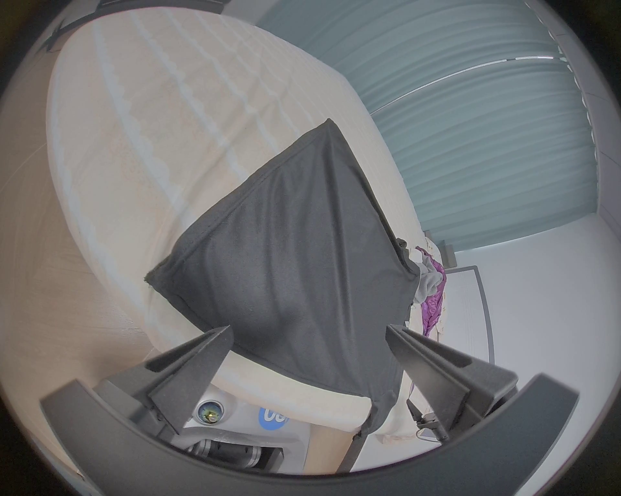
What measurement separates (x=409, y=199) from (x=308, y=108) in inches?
43.85

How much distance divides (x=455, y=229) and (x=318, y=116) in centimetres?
195.1

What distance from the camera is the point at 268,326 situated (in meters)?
0.145

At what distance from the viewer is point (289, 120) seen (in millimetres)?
244

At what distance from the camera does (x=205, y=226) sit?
12.4cm

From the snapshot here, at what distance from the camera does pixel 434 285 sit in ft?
1.856

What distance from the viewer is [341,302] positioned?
0.769 feet

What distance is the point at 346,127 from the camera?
453 mm

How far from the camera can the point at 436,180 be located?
127.8cm

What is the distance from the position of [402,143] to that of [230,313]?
5.673 ft

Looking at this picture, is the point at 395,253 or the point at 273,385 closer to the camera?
the point at 273,385

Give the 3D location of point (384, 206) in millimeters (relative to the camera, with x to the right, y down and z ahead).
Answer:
(246, -134, 514)

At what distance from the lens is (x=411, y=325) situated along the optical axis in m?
0.517

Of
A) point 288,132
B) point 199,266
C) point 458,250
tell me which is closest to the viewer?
point 199,266

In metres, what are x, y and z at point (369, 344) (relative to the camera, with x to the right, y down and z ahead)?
(0.109, 0.177, 0.271)

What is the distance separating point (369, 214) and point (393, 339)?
1.118ft

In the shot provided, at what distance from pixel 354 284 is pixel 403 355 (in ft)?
0.652

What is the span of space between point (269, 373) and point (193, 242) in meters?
0.140

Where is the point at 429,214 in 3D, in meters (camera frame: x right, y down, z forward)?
(1.267, -0.350, 1.522)

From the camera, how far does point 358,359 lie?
0.237 meters

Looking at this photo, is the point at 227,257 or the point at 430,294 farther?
the point at 430,294

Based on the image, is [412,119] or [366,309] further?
[412,119]

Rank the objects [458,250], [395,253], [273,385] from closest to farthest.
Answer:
[273,385]
[395,253]
[458,250]
